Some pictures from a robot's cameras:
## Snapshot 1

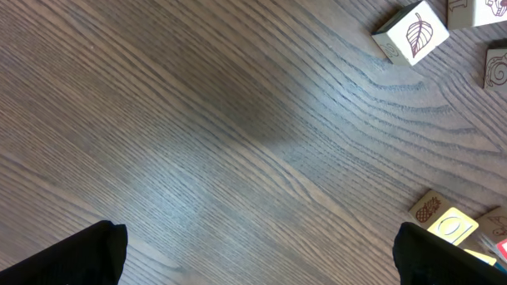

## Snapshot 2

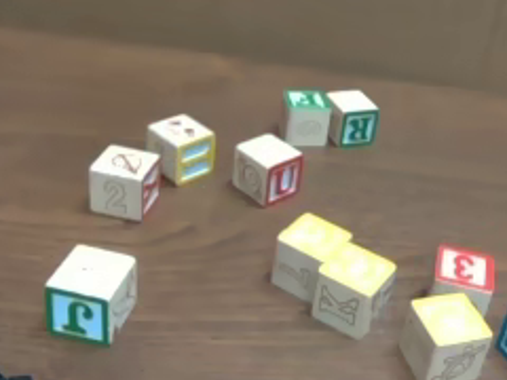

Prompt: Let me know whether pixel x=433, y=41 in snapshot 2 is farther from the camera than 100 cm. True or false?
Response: false

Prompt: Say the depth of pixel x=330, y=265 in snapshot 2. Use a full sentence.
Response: The distance between the lens and pixel x=330, y=265 in snapshot 2 is 33.8 cm.

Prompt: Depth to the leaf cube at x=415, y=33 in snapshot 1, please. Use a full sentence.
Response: The scene depth at the leaf cube at x=415, y=33 in snapshot 1 is 17.8 cm.

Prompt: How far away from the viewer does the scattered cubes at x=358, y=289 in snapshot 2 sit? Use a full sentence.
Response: The distance between the lens and the scattered cubes at x=358, y=289 in snapshot 2 is 32.4 cm.

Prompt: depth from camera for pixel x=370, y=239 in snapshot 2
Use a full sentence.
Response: Measured from the camera, pixel x=370, y=239 in snapshot 2 is 40.8 cm away.

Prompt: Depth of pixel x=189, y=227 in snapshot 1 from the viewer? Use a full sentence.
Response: Pixel x=189, y=227 in snapshot 1 appears at a camera distance of 27.1 cm.

